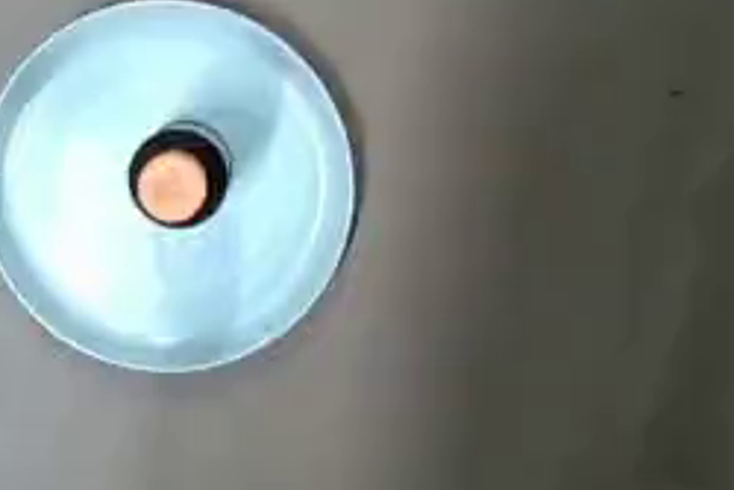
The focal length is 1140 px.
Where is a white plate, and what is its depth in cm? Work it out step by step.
Position in the image: (139, 294)
Edge pixels: (167, 1), (167, 371)
Size in pixels = 371 - 1 = 370 px
True size ≈ 18.4 cm
Depth = focal length · true size / size in pixels = 1140 · 18.4 / 370 = 56.7 cm
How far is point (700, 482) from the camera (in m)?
0.600
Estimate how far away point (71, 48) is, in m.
0.557
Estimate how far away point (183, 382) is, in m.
0.597
